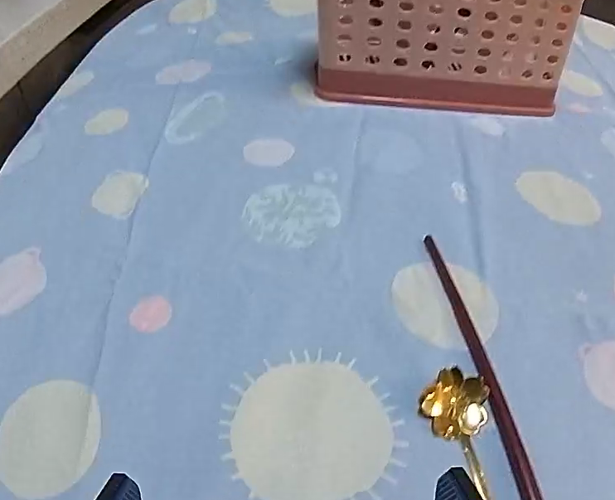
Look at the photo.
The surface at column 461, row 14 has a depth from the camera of 29.7 centimetres.
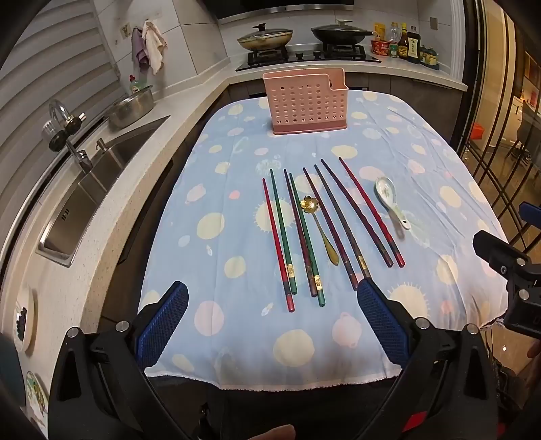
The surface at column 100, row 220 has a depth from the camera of 31.3 centimetres.
